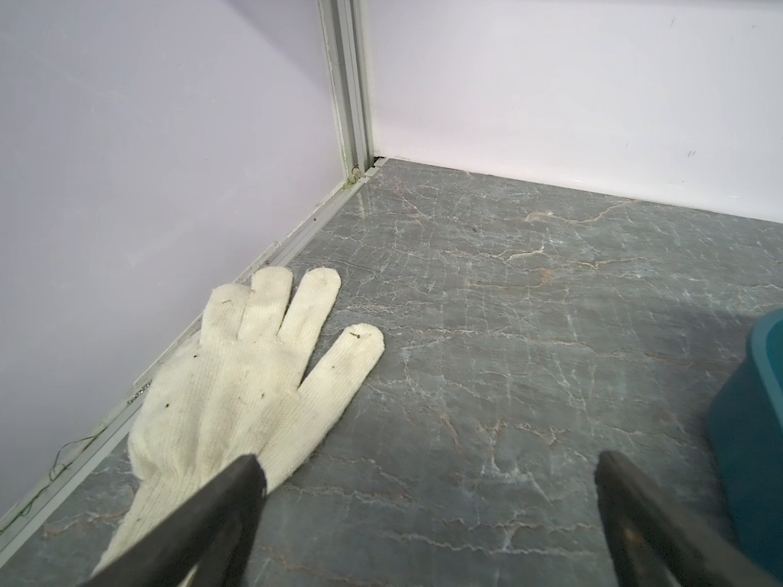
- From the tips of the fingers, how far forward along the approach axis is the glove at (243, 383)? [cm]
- approximately 10.3 cm
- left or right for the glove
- left
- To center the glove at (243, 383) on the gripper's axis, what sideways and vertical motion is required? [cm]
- 11.1 cm to the left, 6.0 cm down
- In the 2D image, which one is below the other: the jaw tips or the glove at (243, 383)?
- the jaw tips
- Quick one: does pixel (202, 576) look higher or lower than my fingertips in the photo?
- lower
